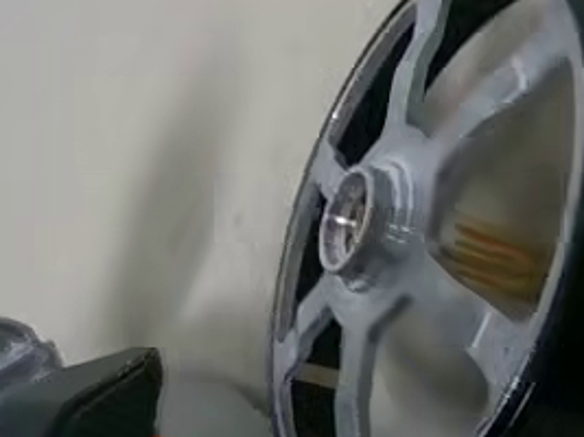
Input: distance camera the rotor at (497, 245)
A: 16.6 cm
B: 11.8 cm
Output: B
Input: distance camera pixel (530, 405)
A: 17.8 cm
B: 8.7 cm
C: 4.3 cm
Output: B
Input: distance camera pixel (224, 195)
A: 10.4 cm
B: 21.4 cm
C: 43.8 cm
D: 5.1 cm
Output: B
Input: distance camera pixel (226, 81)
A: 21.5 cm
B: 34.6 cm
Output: A
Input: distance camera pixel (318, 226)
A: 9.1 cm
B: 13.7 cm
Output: B
